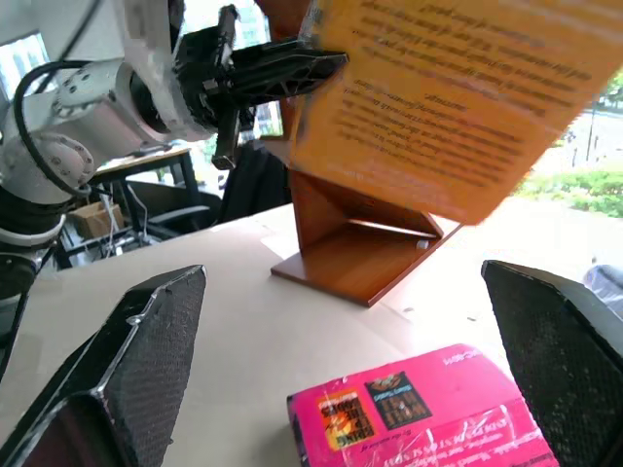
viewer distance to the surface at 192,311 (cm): 9.3
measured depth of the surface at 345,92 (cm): 23.0
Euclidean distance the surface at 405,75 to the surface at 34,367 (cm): 43.3
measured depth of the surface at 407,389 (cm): 23.9
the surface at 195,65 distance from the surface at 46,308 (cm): 42.4
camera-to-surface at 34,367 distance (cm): 38.3
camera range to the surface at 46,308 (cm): 48.5
